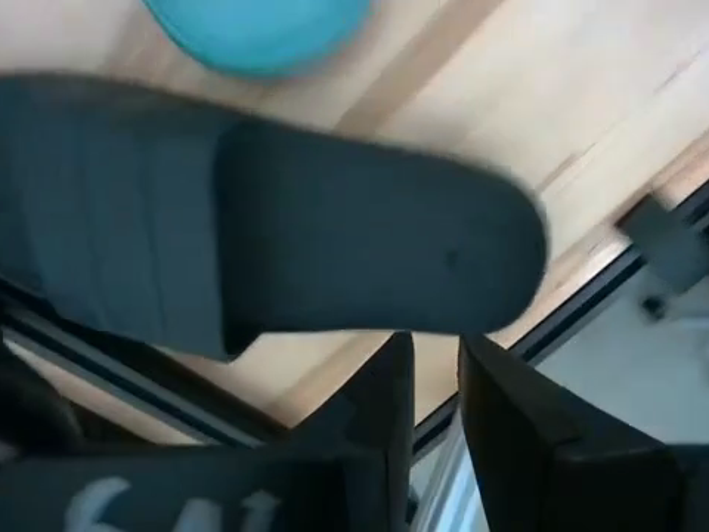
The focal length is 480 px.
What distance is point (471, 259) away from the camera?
18.7 cm

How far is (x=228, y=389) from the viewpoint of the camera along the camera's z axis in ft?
0.835

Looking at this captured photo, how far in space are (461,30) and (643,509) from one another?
178mm

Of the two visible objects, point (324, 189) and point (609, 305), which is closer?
point (324, 189)

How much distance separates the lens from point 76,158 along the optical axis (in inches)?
5.75

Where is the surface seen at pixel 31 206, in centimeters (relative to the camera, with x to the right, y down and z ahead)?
(-9.8, -1.8, 15.3)

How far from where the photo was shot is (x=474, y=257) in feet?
0.613

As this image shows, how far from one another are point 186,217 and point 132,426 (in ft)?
0.470

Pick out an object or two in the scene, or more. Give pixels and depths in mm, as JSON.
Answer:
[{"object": "smooth dark slide", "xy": [247, 222], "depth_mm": 175}]

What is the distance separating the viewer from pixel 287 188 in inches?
6.78

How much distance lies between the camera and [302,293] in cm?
19.3

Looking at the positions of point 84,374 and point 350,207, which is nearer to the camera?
point 350,207

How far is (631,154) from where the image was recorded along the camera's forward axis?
0.201m

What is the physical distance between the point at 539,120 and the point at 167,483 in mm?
199

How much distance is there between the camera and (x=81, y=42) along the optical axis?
0.180 meters

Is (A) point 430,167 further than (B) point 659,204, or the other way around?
(B) point 659,204

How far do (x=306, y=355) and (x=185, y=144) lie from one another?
0.133 meters

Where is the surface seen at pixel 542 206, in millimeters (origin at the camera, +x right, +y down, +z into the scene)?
(86, -27, 212)
